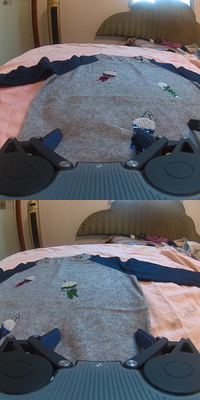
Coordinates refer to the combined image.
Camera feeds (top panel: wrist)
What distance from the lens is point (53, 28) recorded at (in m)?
0.930

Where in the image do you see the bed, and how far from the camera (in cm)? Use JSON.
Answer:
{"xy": [5, 107], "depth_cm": 17.2}

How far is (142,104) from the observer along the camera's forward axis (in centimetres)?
19.0

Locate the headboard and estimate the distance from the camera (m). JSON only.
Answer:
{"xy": [154, 23], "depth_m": 1.086}

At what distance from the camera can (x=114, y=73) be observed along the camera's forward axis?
288mm

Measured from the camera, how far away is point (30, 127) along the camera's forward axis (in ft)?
0.454

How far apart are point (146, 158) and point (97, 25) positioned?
1.392m

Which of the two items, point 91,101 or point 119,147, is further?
point 91,101

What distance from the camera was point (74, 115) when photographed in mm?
165

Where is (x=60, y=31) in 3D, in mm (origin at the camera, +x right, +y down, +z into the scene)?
(-409, -718, 1000)

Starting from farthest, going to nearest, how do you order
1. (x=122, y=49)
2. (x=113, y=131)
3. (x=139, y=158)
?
(x=122, y=49) → (x=113, y=131) → (x=139, y=158)

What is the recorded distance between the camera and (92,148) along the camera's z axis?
0.123m

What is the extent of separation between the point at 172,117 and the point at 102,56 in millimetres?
324

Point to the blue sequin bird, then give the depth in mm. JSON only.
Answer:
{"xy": [144, 123], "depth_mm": 156}

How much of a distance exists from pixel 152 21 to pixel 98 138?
1.534 metres

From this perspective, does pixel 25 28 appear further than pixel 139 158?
Yes

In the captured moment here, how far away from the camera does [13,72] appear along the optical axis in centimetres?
28.7

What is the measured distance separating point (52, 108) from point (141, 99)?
15.3 cm

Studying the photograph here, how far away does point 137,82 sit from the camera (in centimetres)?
25.1

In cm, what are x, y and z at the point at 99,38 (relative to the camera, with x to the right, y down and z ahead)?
(-0.5, -72.8, 122.6)
